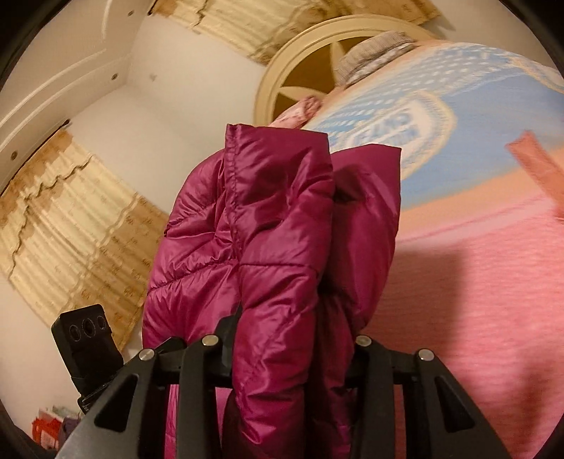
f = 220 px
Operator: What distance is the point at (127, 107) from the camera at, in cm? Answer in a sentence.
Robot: From the lens, the point at (127, 107) is about 165.0 cm away.
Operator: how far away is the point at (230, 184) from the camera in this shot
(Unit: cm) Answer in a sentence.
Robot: The range from the camera to the point at (230, 184) is 8.7 cm.
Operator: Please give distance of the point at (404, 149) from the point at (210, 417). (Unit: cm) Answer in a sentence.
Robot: Between the point at (404, 149) and the point at (210, 417), the distance is 40.9 cm.
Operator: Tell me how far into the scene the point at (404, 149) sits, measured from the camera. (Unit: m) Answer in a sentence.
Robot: Seen from the camera, the point at (404, 149) lies at a depth of 0.307 m.
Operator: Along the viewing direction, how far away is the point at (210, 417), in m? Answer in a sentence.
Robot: Along the camera's viewing axis, the point at (210, 417) is 0.044 m out.
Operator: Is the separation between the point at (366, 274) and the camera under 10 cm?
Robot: yes
